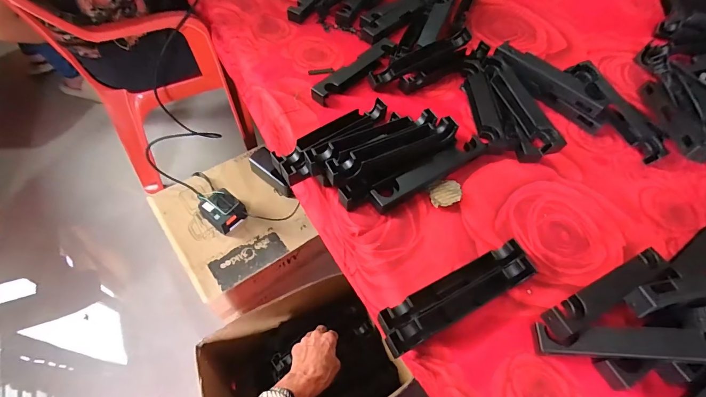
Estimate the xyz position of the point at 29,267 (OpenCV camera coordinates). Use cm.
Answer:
(-120.9, 25.6, 130.7)

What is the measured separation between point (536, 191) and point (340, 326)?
427 mm

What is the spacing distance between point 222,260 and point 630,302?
0.706m

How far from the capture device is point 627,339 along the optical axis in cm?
37.2

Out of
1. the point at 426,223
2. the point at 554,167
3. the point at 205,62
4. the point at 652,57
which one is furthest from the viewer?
the point at 205,62

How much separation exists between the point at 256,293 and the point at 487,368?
0.577 meters

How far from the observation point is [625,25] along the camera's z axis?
0.773 metres

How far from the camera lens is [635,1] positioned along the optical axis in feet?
2.743

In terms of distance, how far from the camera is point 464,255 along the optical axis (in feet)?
1.494

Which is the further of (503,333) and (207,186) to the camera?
(207,186)

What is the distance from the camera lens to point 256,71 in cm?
64.7

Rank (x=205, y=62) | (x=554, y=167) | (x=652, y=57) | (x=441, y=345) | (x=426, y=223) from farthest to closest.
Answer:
(x=205, y=62), (x=652, y=57), (x=554, y=167), (x=426, y=223), (x=441, y=345)

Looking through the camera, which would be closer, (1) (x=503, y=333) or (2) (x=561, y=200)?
(1) (x=503, y=333)

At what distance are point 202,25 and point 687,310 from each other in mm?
953

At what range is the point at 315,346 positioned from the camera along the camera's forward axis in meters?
0.554

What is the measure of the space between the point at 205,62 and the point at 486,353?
2.818 ft

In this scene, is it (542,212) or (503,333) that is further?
(542,212)

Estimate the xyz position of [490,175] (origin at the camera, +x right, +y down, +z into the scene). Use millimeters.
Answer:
(205, -35, 522)

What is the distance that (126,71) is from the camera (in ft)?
2.696

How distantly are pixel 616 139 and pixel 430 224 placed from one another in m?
0.366

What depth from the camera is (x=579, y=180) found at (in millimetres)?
531

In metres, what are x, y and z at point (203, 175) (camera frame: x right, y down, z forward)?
(-0.378, -0.057, 0.886)

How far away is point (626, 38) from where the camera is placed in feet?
2.433
